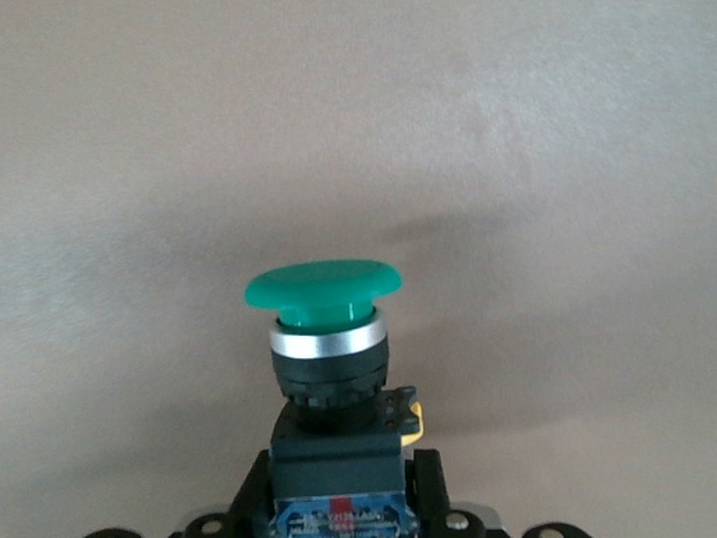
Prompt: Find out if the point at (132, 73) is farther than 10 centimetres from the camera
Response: yes

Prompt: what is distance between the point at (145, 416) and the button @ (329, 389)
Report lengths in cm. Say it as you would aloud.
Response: ten centimetres

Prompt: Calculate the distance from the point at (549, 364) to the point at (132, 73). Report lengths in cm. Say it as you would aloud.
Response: seventeen centimetres

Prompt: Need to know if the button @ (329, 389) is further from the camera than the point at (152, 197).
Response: no

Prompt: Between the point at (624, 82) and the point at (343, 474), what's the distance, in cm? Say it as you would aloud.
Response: fourteen centimetres

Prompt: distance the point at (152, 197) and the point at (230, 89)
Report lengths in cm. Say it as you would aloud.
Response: four centimetres

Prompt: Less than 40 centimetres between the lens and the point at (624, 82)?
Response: yes

